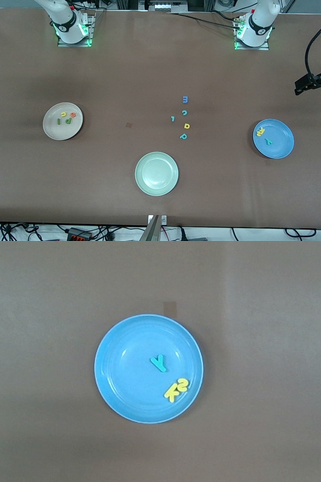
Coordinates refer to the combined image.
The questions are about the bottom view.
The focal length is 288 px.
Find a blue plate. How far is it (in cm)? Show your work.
Position in the image: (125, 380)
Edge pixels: (110, 329), (188, 407)
Apparent size = √((188 − 110)² + (407 − 329)²) = 110 px
Real size ≈ 19.9 cm
Distance from the camera = focal length × real size ÷ apparent size = 288 × 19.9 ÷ 110 = 52.1 cm
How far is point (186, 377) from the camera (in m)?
0.540
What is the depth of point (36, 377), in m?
0.548
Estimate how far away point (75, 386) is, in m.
0.550
